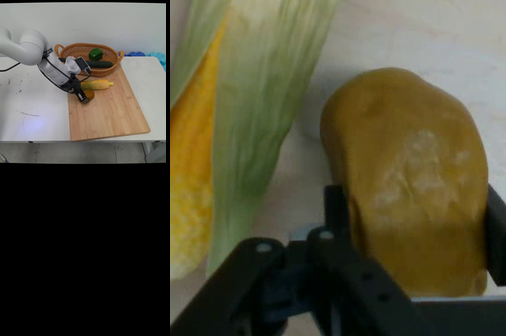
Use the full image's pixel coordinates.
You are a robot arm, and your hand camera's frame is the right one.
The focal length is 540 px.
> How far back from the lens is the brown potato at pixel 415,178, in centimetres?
16.6cm
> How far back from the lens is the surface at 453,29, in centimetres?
23.6cm
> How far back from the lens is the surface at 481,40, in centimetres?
23.6cm
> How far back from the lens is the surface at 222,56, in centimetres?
18.1cm
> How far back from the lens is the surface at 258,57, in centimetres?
18.5cm
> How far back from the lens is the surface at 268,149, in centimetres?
19.4cm
